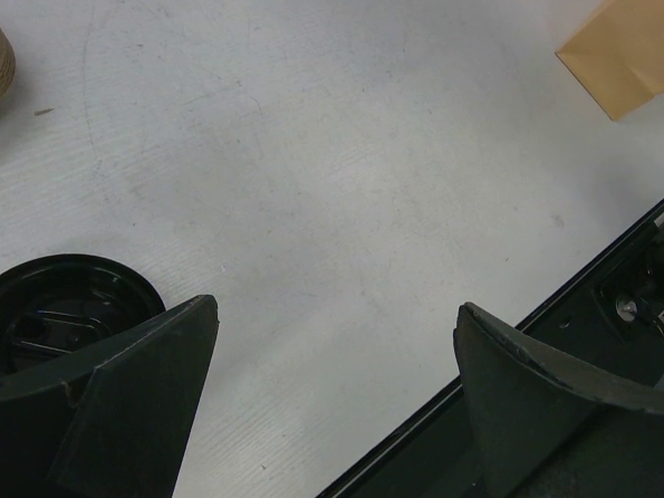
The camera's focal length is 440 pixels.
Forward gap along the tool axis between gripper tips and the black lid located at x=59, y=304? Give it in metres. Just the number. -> 0.050
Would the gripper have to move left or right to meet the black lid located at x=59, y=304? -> left
